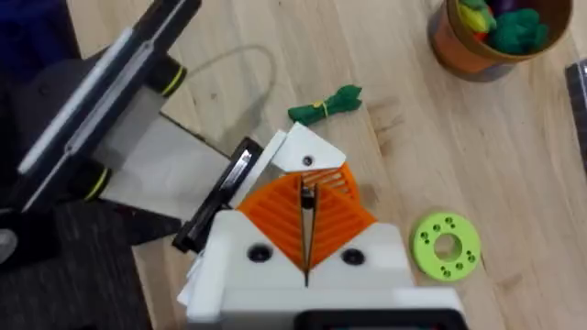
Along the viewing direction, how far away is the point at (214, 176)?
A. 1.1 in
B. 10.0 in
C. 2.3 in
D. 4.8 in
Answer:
B
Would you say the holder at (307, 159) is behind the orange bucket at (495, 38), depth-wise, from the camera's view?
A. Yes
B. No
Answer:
B
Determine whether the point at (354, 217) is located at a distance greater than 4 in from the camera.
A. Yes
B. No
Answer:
A
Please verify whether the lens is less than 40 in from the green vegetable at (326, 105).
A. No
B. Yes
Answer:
B
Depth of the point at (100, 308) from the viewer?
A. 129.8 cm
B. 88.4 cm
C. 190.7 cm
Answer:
A
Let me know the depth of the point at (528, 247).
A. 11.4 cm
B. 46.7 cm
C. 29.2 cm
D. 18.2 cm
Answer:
B
